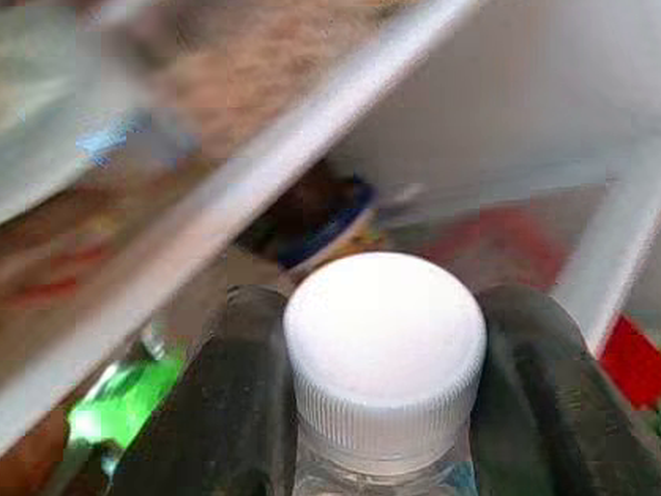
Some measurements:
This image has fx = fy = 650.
**Give the depth of the point at x=421, y=43 relative to the camera. Reply in plain English.**
That's 213 mm.

**Calculate the distance from the point at x=478, y=450 to the point at x=336, y=365. Reply in plain English.**
Just about 21 mm.

**The point at x=548, y=340 — depth? Reply in plain English.**
Estimated at 73 mm.

**Can you tell how far the point at x=330, y=335 is from the camera? Reply in plain English.**
That's 84 mm.

**How far away from the viewer does the point at x=466, y=375 sit? Reply in plain English.**
Roughly 78 mm.

**In three-dimensional space, how far apart are the point at x=466, y=375 and the point at x=548, y=340? Reply in plain English.**
They're about 11 mm apart.

